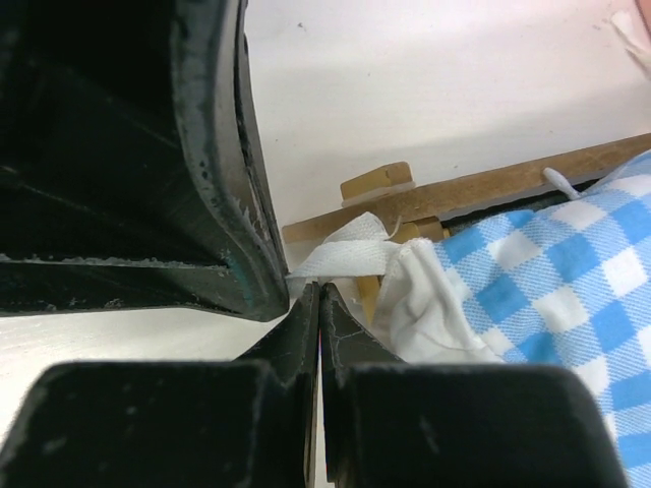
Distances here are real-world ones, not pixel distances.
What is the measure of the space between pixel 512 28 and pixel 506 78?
0.128 ft

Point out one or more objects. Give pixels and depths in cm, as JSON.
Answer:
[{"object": "frame rail", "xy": [479, 188], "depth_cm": 11.9}]

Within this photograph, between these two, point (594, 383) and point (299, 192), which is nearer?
point (594, 383)

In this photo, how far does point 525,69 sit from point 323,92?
16.6cm

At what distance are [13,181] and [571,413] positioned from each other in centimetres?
8.3

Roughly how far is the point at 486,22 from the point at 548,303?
250 millimetres

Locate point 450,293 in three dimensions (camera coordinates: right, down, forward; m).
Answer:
(0.033, 0.013, 0.104)

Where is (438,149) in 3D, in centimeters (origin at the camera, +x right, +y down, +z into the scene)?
(7.2, -6.0, 25.1)

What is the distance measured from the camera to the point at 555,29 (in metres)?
0.30

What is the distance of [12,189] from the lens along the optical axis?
6.6cm

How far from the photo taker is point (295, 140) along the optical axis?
0.21 metres

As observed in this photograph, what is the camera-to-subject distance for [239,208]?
68 mm

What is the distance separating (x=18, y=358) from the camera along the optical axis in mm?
159

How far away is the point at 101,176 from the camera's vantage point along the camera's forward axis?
0.06 meters

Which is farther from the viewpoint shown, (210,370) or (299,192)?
(299,192)

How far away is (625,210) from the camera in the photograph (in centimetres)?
10.2

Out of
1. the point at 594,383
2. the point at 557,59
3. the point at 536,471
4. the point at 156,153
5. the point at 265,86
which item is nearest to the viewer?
the point at 536,471

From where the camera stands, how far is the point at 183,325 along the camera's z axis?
0.607 ft
